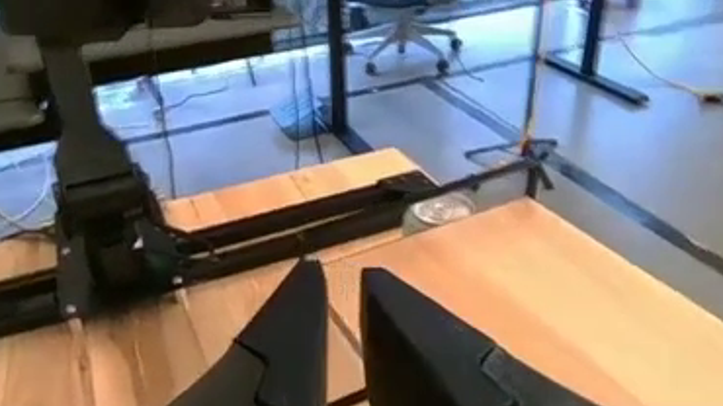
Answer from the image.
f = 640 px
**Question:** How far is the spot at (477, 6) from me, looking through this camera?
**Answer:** 3.786 meters.

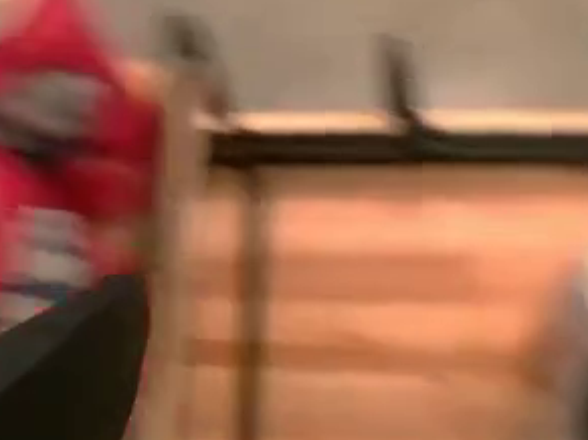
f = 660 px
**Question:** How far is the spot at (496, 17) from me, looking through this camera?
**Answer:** 1.491 meters.

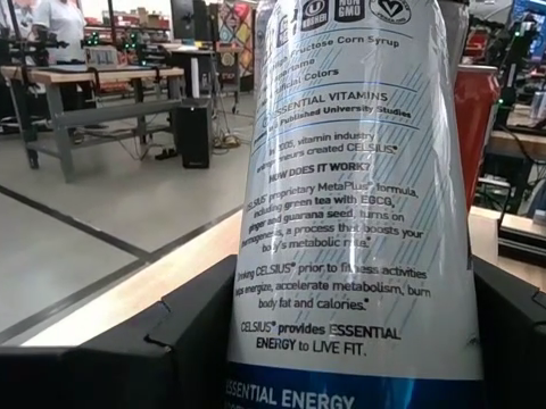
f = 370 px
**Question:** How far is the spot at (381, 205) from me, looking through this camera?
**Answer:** 0.075 meters.

